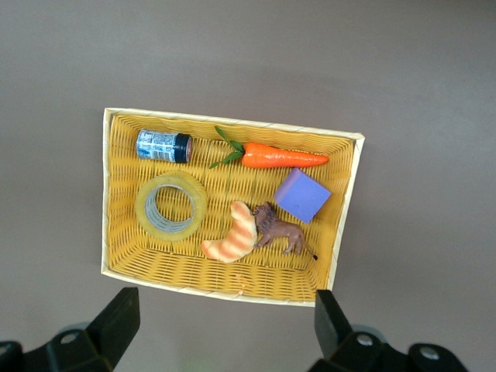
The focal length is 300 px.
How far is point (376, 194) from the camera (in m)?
0.523
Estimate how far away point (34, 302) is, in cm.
58.8
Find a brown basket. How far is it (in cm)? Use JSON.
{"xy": [267, 277], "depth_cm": 53.3}
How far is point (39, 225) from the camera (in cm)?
55.5
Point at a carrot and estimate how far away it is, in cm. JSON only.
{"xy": [257, 155], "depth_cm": 48.0}
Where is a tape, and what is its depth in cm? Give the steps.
Location: (160, 228)
Edges: (135, 205), (206, 205)
Size in the image = 206 - 135 = 71 px
Real size: about 11.5 cm
Distance from the camera = focal length * real size / size in the image = 300 * 11.5 / 71 = 48.6 cm
